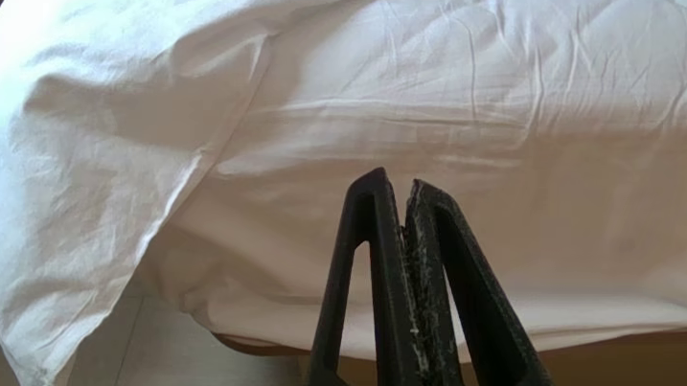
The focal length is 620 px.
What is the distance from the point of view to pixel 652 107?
462 millimetres

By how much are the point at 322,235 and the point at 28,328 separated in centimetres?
23.2

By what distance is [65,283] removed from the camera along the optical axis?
0.442 meters

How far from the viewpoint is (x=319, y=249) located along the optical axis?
1.772ft

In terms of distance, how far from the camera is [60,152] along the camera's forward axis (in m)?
0.448

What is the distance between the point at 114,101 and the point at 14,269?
139 mm

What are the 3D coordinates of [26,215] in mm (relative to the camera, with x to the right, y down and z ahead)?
(-224, 17, 442)

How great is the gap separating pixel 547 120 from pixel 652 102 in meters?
0.080

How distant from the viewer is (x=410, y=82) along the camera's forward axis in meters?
0.477

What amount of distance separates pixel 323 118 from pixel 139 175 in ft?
0.470

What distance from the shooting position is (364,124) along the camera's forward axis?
47.5 centimetres

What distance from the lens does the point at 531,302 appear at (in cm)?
56.3

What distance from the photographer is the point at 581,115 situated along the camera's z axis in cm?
46.3

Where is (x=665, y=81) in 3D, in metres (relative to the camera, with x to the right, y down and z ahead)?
(0.242, -0.083, 0.465)

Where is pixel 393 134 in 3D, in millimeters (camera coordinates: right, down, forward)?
(38, -44, 476)

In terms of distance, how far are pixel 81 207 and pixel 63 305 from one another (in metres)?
0.071

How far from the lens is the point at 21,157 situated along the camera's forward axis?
44.7cm
